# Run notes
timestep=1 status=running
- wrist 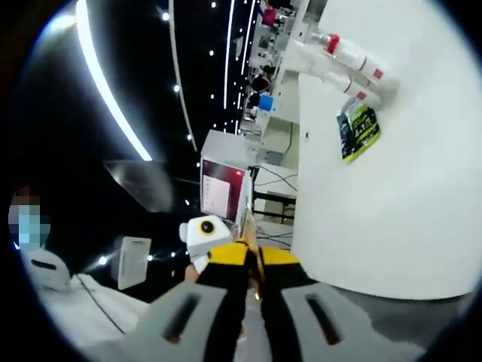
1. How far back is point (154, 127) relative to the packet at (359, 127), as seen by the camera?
2.42 metres
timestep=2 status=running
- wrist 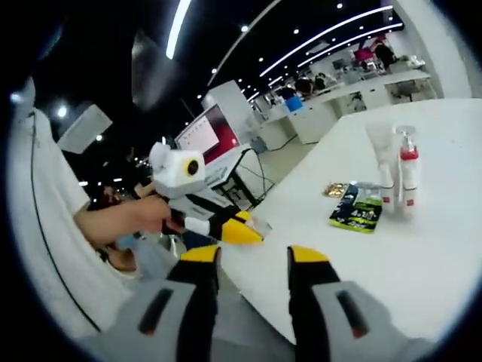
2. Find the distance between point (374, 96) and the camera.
1.45 metres
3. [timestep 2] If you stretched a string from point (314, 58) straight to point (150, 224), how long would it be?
6.22 metres
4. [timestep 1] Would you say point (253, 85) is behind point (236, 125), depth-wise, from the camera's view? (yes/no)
no
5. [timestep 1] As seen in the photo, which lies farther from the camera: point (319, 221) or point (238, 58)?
point (238, 58)
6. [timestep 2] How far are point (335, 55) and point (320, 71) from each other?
0.90 metres
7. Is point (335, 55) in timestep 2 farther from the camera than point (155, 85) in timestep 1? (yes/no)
yes
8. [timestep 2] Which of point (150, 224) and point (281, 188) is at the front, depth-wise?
point (150, 224)
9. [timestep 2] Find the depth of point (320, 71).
4.24 metres
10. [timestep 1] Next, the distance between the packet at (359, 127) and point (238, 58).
6.18 metres
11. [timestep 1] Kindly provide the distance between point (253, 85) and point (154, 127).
3.31 metres
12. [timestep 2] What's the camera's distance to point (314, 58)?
4.10 metres
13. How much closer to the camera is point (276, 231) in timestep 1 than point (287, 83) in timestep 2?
2.92 metres
